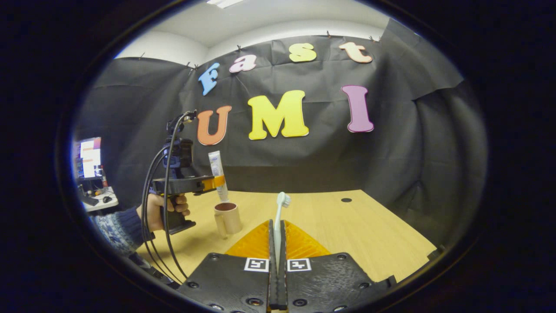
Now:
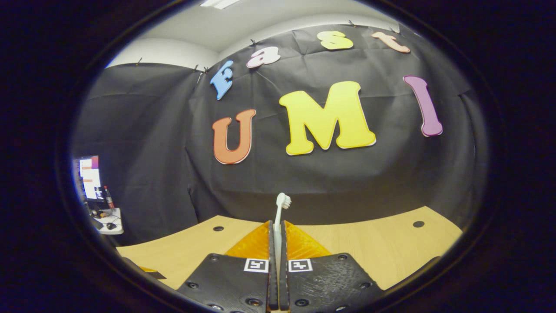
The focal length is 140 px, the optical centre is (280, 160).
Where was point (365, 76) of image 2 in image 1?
[314, 85]
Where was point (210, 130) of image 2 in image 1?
[195, 118]
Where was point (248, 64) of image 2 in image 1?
[230, 69]
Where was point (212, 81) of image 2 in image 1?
[200, 78]
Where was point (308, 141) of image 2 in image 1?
[263, 131]
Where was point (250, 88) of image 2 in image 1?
[229, 88]
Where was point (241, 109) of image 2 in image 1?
[220, 104]
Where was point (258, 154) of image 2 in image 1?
[229, 138]
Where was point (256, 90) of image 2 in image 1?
[233, 91]
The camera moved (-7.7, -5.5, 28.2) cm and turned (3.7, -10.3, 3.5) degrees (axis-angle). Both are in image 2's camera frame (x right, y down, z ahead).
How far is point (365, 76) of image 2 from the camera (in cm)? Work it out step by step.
In image 1: (314, 85)
Lens distortion: too large to triangulate
Depth ≈ 42.6 cm
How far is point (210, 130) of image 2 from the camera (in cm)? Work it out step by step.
In image 1: (195, 118)
Lens distortion: too large to triangulate
Depth ≈ 82.9 cm
